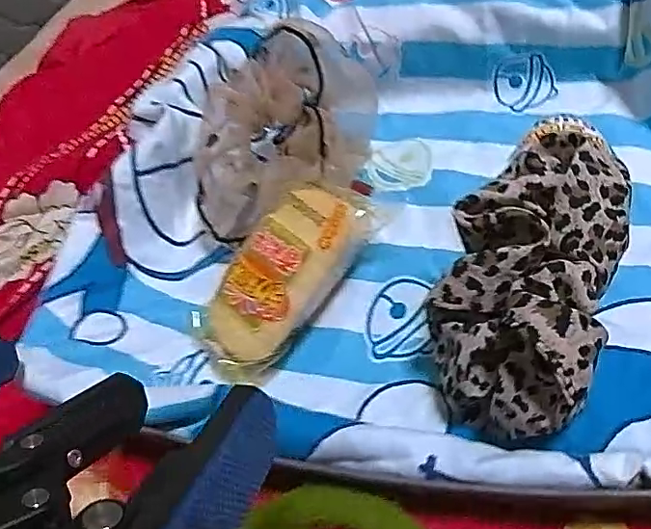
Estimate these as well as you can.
Operator: Does the camera see pixel (x=540, y=66) at a greater distance than pixel (x=339, y=444)?
Robot: Yes.
Operator: how far pixel (x=570, y=112) from pixel (x=551, y=398)
Robot: About 17.3 cm.
Operator: More than 20 cm between the camera and pixel (x=134, y=238)?
Robot: Yes.
Operator: How far is pixel (x=260, y=265) from where the picture was taken?
Robot: About 24.5 cm.
Operator: For this image, determine the depth of pixel (x=570, y=112).
Robot: About 27.8 cm.
Operator: Pixel (x=542, y=20) — depth?
Robot: About 27.1 cm.
Operator: Estimate the camera's range to pixel (x=551, y=398).
Robot: About 16.9 cm.
Operator: Can you measure pixel (x=540, y=66) to pixel (x=260, y=265)?
Robot: About 17.9 cm.
